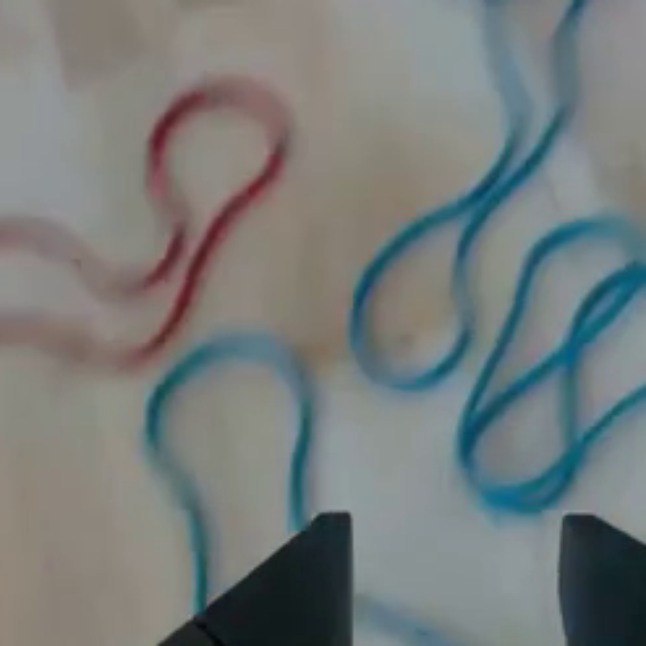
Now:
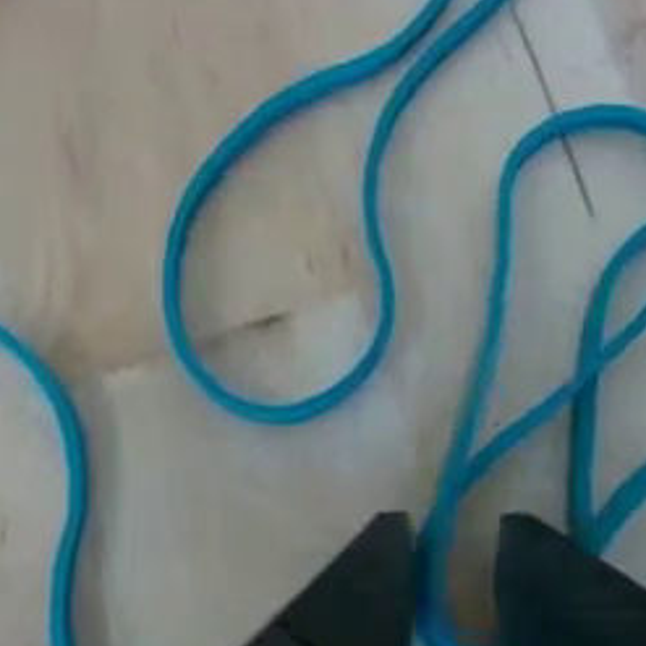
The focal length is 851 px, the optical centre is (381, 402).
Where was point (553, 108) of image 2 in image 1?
[562, 218]
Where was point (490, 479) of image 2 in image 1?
[522, 414]
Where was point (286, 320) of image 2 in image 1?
[411, 338]
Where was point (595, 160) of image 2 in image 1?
[583, 243]
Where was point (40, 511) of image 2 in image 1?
[285, 435]
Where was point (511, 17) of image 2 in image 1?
[536, 173]
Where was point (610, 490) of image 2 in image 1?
[592, 418]
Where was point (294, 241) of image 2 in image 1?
[417, 296]
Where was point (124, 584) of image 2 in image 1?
[325, 471]
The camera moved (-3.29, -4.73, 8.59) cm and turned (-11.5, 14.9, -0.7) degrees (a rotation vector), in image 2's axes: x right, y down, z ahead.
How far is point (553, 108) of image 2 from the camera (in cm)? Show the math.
Match in image 1: (562, 218)
Lens distortion: small
With the camera's turn undone = (562, 218) rotated by (11.5, -14.9, 0.7) degrees = (345, 35)
Shift in x = 345 - 553 = -208 px
Pixels from centre = 345 - 381 = -36 px
Depth = (focal length · move right - pixels from centre · move ahead) / shift = (851 · (-3.29) - (-36) · 8.59) / (-208) = (-2799.79 - (-309.24)) / (-208) = -2490.55 / (-208) = 12.0 cm
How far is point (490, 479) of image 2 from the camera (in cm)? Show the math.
Match in image 1: (522, 414)
Lens distortion: small
With the camera's turn undone = (522, 414) rotated by (11.5, -14.9, 0.7) degrees = (300, 241)
Shift in y = 241 - 479 = -238 px
Pixels from centre = 241 - 402 = -161 px
Depth = (focal length · move down - pixels from centre · move ahead) / shift = (851 · (-4.73) - (-161) · 8.59) / (-238) = (-4025.23 - (-1382.99)) / (-238) = -2642.24 / (-238) = 11.1 cm
